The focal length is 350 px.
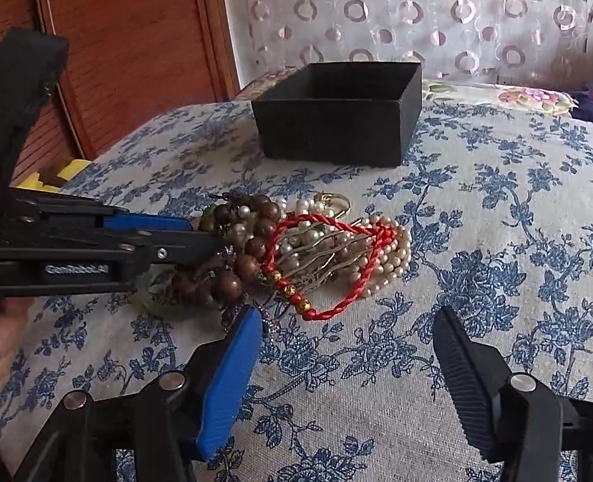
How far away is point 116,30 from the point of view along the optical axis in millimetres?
856

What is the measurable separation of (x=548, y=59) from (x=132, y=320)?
2239 mm

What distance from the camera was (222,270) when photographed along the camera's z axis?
0.622ft

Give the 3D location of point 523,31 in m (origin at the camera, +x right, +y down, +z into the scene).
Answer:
(1.245, -1.198, 1.410)

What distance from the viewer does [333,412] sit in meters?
0.136

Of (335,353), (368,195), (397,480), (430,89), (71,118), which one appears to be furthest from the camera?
(430,89)

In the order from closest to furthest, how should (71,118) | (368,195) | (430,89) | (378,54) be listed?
(368,195) → (71,118) → (430,89) → (378,54)

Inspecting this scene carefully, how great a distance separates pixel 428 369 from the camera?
14.1 centimetres

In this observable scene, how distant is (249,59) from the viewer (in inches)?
87.87

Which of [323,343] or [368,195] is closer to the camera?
[323,343]

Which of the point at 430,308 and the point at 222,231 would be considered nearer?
the point at 430,308

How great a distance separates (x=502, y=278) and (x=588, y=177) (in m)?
0.154

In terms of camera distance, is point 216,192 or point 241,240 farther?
point 216,192

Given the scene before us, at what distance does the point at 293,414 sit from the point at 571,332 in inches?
5.53

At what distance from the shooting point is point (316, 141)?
28.2 centimetres

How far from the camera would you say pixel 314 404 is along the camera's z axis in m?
0.141

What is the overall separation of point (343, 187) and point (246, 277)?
12.0 centimetres

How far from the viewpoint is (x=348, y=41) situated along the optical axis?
1906mm

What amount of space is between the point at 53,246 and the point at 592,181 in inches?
13.78

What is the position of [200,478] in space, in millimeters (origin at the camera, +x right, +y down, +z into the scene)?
(-45, 101, 121)

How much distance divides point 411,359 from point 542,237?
12.1cm

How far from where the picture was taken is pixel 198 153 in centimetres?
36.1

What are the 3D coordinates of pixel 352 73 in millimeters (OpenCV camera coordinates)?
(56, -181, 344)
